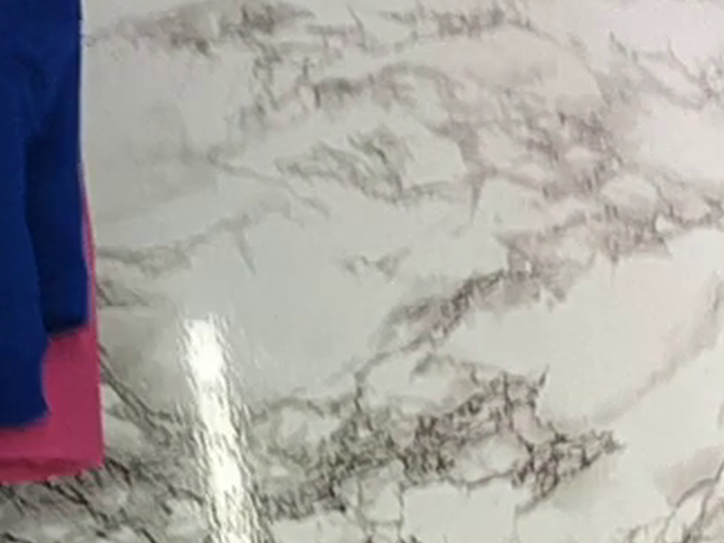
Query: Assess if pixel (443, 162) is at a larger distance from the camera than pixel (365, 407). Write 1 for yes and 0 for no.
Result: 1
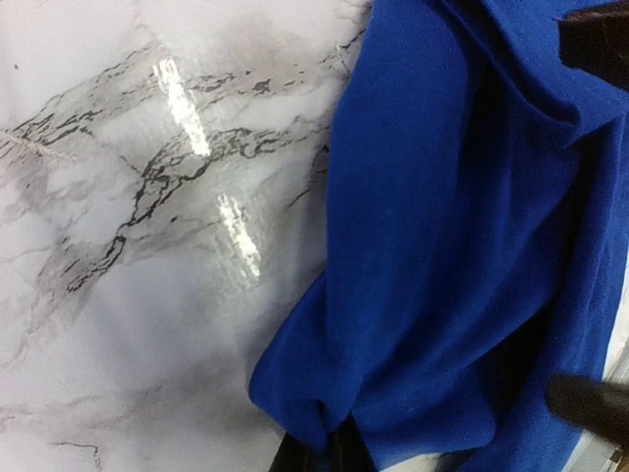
Query: Assess if pixel (99, 160) is at a larger distance from the camera than the blue cloth near (442, 247). Write 1 for yes and 0 for no.
Result: 0
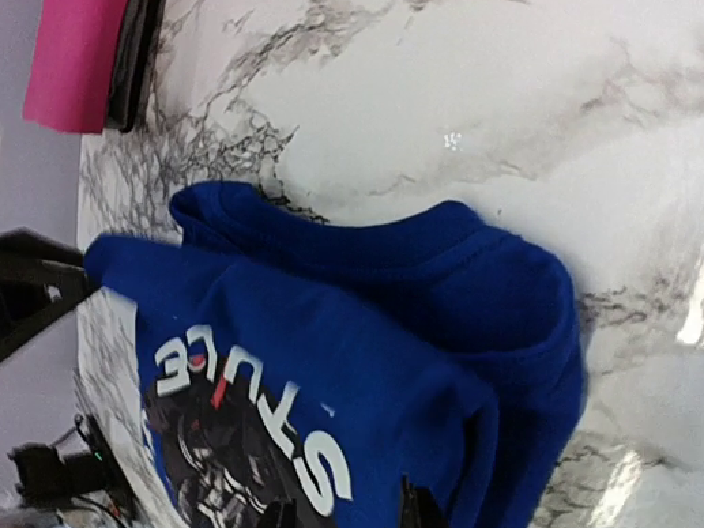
Query: Assess if the flat dark tray near (143, 36) is at a larger distance from the camera than pixel (682, 476). Write 1 for yes and 0 for no.
Result: 1
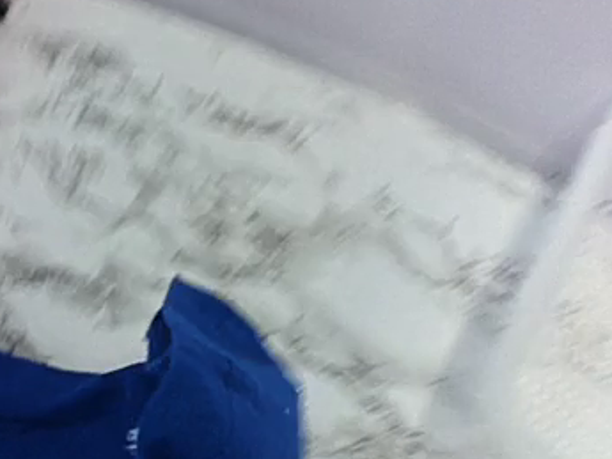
Query: Assess if pixel (520, 217) is at a larger distance from the camera than pixel (463, 404). Write 1 for yes and 0 for no.
Result: 1
